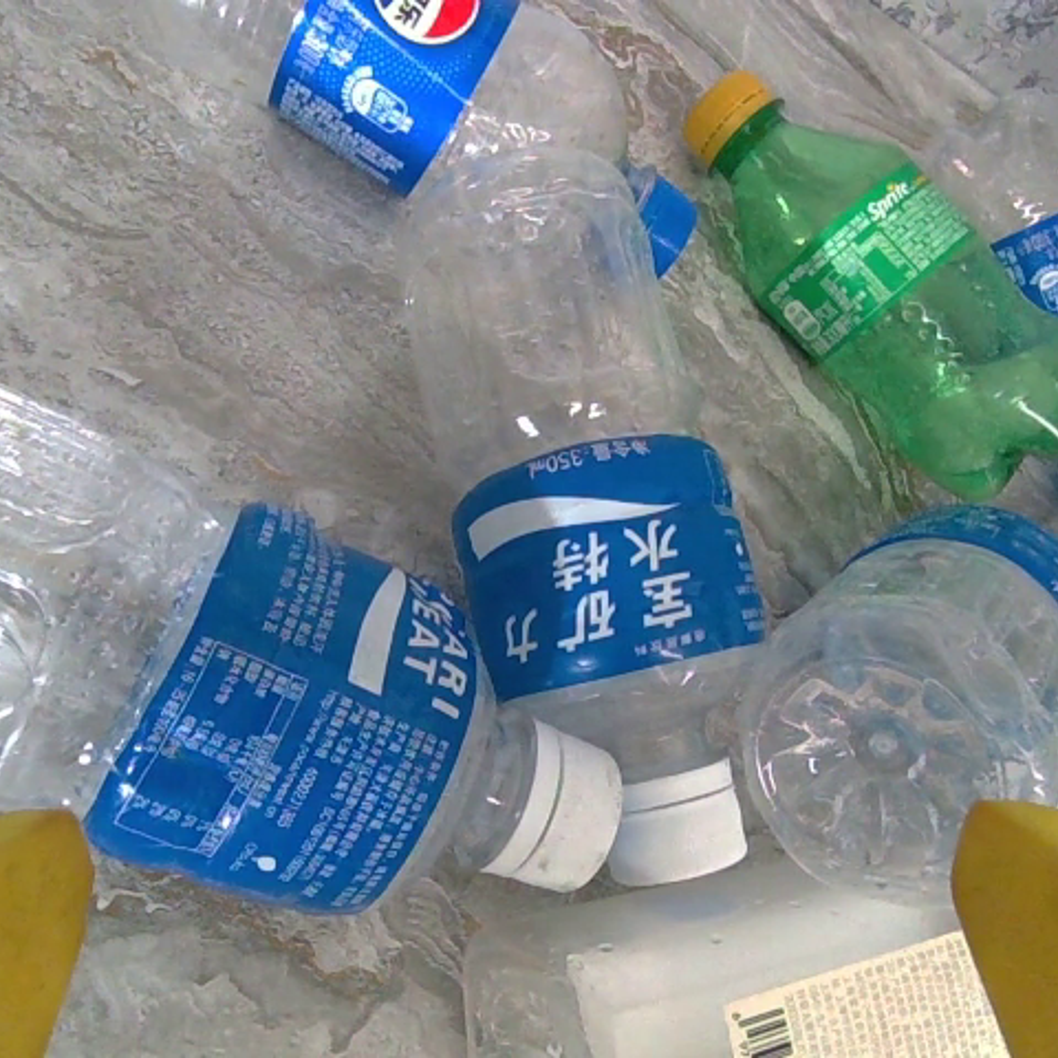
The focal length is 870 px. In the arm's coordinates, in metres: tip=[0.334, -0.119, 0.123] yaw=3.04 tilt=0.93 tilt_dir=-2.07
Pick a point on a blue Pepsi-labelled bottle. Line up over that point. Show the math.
Blue Pepsi-labelled bottle: at (404, 54)
Where the gripper would land: (370, 861)
Error right in the picture ≈ -0.004 m
Error up in the picture ≈ 0.174 m
Picture right, in the arm's axes = (cos(yaw), sin(yaw)) = (cos(3.04), sin(3.04)) = (-0.995, 0.101)
Picture up, in the arm's axes = (-sin(yaw), cos(yaw)) = (-0.101, -0.995)
Move = error right · picture right + error up · picture up = -0.004 · (-0.995, 0.101) + 0.174 · (-0.101, -0.995) = (-0.014, -0.174) m
Goal = tip + move = (0.334, -0.119) + (-0.014, -0.174) = (0.320, -0.293) m
Length of the move = √((-0.014)² + (-0.174)²) = 0.175 m
Lined up to begin with (within 0.02 m)? 0.175 ≥ 0.02, so no
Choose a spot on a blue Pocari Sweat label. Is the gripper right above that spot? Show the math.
Blue Pocari Sweat label: at (263, 717)
Where the gripper would land: (370, 861)
Error right in the picture ≈ -0.020 m
Error up in the picture ≈ 0.020 m
Picture right, in the arm's axes = (cos(yaw), sin(yaw)) = (cos(3.04), sin(3.04)) = (-0.995, 0.101)
Picture up, in the arm's axes = (-sin(yaw), cos(yaw)) = (-0.101, -0.995)
Move = error right · picture right + error up · picture up = -0.020 · (-0.995, 0.101) + 0.020 · (-0.101, -0.995) = (0.018, -0.022) m
Goal = tip + move = (0.334, -0.119) + (0.018, -0.022) = (0.352, -0.141) m
Length of the move = √(0.018² + (-0.022)²) = 0.028 m
Lined up (within 0.02 m)? 0.028 ≥ 0.02, so no
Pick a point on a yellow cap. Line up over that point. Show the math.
Yellow cap: at (730, 117)
Where the gripper would land: (370, 861)
Error right in the picture ≈ 0.112 m
Error up in the picture ≈ 0.228 m
Picture right, in the arm's axes = (cos(yaw), sin(yaw)) = (cos(3.04), sin(3.04)) = (-0.995, 0.101)
Picture up, in the arm's axes = (-sin(yaw), cos(yaw)) = (-0.101, -0.995)
Move = error right · picture right + error up · picture up = 0.112 · (-0.995, 0.101) + 0.228 · (-0.101, -0.995) = (-0.134, -0.216) m
Goal = tip + move = (0.334, -0.119) + (-0.134, -0.216) = (0.200, -0.335) m
Length of the move = √((-0.134)² + (-0.216)²) = 0.254 m
Lined up to begin with (within 0.02 m)? 0.254 ≥ 0.02, so no
